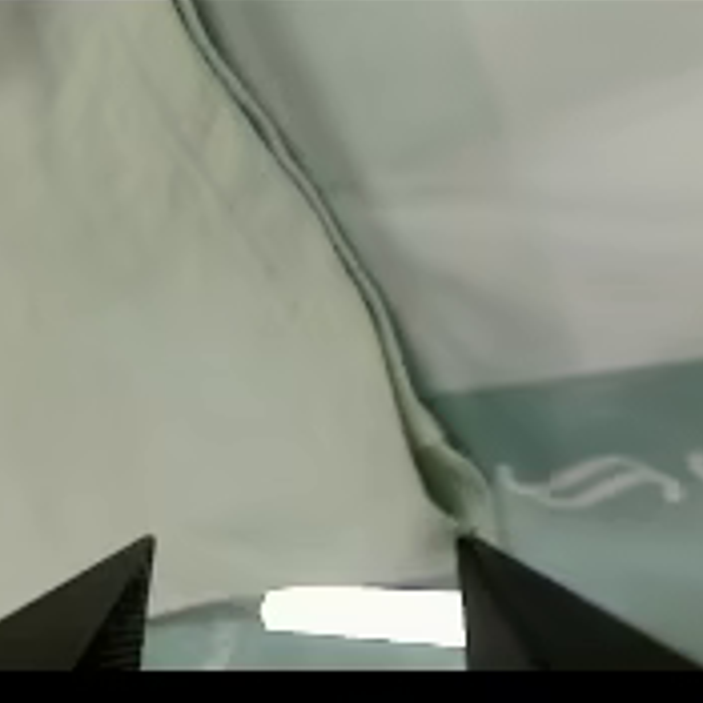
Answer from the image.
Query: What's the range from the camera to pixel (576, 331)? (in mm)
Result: 150 mm
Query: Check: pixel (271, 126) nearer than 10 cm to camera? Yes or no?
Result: no
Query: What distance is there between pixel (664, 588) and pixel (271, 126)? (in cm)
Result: 10.6 cm
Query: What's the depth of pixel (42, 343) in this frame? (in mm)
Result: 235 mm
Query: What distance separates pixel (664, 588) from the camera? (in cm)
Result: 15.8 cm
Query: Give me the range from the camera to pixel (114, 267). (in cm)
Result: 20.7 cm
